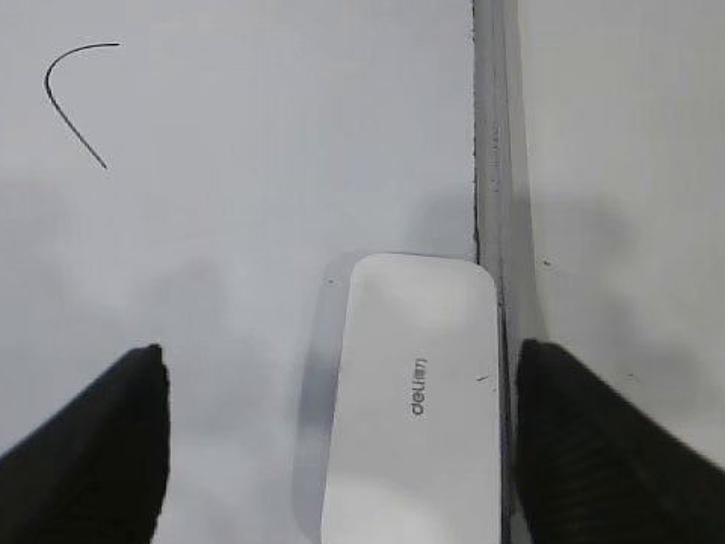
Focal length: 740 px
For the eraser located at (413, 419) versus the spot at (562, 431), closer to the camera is the spot at (562, 431).
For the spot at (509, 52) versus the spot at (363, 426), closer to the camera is the spot at (363, 426).
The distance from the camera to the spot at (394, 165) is 38.0 cm.
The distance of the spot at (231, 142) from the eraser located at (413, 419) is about 18.8 cm.
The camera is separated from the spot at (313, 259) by 34.7 cm.
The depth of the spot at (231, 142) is 38.6 cm.
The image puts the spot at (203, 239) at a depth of 35.1 cm.
